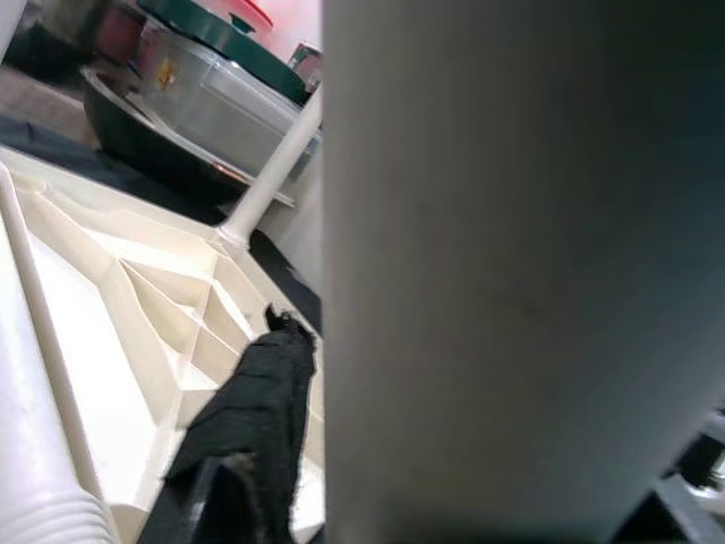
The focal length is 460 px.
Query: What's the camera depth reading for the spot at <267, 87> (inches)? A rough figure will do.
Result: 31
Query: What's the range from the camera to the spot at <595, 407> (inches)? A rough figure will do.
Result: 2
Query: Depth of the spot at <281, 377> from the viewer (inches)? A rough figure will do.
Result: 3
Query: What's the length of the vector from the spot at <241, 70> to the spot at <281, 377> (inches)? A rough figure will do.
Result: 31
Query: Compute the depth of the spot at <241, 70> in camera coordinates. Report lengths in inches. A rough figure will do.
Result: 30
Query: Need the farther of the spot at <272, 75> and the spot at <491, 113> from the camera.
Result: spot at <272, 75>
